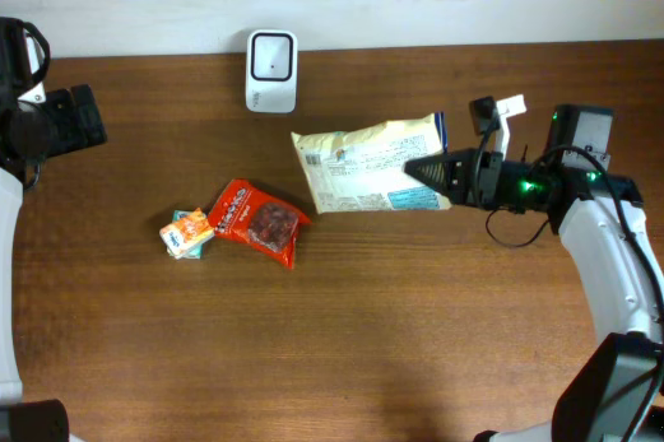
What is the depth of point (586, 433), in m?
0.447
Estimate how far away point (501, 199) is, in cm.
67.8
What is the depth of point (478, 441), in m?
0.725
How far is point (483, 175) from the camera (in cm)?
69.3
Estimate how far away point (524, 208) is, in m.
0.681
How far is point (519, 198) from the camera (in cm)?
67.1
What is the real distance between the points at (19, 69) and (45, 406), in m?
0.293
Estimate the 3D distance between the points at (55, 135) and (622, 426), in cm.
57.6
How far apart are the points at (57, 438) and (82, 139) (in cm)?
31.2
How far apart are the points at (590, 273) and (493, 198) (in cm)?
14.7
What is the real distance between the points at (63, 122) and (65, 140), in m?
0.019
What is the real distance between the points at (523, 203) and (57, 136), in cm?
52.8
